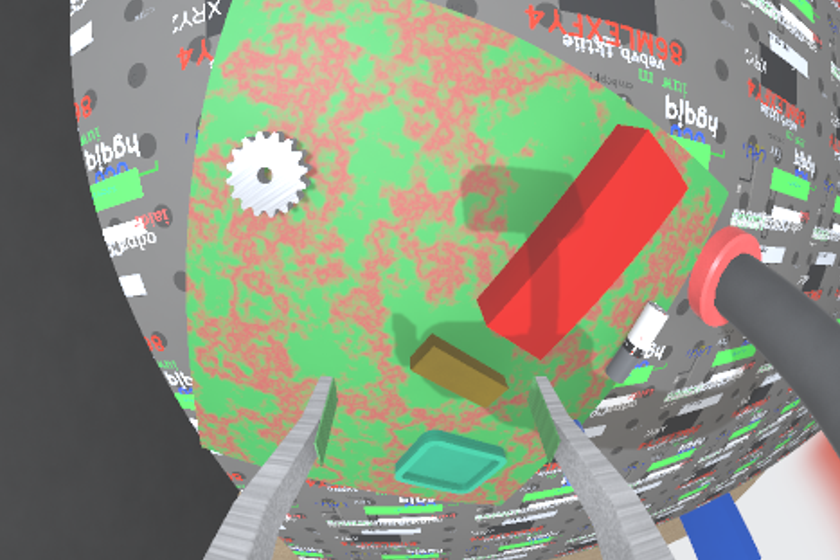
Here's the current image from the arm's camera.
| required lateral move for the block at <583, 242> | Right |
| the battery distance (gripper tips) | 19.4 cm |
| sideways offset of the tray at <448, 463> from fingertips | Right 3.1 cm |
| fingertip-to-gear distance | 14.5 cm |
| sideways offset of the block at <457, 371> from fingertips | Right 2.4 cm |
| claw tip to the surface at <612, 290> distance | 17.3 cm |
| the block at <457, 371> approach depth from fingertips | 8.5 cm |
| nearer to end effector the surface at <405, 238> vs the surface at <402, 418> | The surface at <405, 238> |
